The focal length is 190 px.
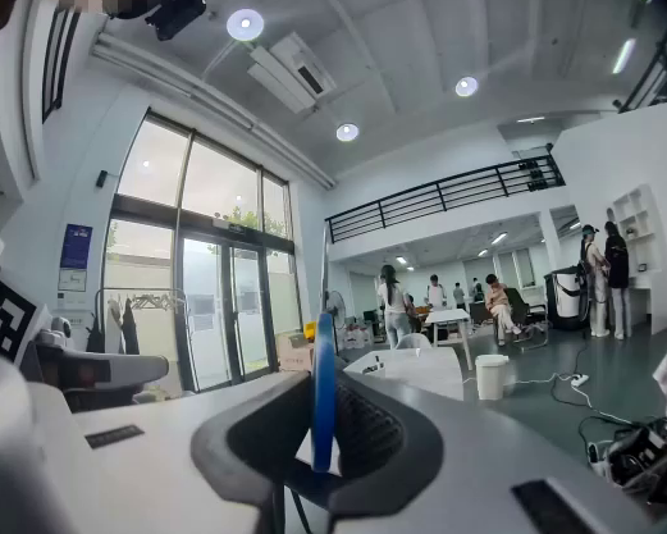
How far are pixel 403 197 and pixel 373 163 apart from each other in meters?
1.46

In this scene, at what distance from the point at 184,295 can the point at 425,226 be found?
4573mm

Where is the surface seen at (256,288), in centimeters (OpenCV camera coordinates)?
(-138.5, 38.4, 332.4)

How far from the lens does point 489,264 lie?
5.98 meters

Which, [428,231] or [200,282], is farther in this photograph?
[428,231]

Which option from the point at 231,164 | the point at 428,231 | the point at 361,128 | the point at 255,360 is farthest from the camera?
the point at 361,128

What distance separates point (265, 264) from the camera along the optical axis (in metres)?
3.60

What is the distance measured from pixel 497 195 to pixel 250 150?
5.36m

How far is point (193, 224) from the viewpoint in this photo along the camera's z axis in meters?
2.46

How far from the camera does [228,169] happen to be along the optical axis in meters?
3.35

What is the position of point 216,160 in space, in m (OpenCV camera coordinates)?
(-2.206, -2.078, 3.144)

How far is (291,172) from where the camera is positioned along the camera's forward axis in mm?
4488

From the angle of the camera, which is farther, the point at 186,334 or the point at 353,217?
the point at 353,217

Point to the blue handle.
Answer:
(324, 384)

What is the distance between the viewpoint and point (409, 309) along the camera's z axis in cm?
297.4

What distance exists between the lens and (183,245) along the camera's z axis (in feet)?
7.61

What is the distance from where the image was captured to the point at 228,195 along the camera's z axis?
3247mm

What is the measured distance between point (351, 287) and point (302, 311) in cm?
235.1
